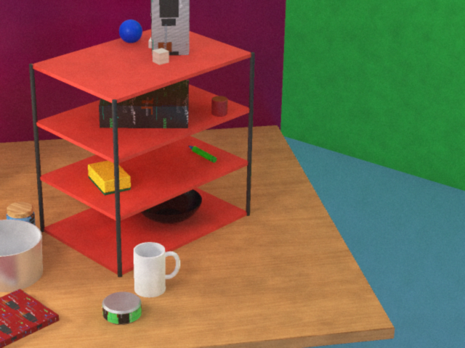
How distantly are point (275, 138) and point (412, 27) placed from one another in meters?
1.358

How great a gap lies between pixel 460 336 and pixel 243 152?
1.009m

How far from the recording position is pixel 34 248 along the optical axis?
2.457 metres

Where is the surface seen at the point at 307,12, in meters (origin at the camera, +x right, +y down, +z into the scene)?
(0.319, -0.685, 4.625)

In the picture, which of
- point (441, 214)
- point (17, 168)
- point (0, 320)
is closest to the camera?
point (0, 320)

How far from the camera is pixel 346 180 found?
4.547 meters

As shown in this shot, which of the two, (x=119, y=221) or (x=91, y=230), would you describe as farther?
(x=91, y=230)

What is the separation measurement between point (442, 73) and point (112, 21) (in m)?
1.734

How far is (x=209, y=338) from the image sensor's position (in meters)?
2.312

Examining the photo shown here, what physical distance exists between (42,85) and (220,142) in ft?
1.769

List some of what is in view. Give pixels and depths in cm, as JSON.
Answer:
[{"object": "ball", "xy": [130, 31], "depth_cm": 261.9}, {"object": "marker", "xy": [203, 154], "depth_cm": 274.3}]

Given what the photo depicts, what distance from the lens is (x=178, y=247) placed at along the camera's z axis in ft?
8.683

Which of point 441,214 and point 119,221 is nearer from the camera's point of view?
point 119,221

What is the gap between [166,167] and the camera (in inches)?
106.29

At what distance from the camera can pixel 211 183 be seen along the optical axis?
2.961m

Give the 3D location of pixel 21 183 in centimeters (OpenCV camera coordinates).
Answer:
(-56.8, 2.6, 294.0)

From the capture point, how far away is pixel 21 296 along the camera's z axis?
7.922 ft

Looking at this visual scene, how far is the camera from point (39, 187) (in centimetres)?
265.0
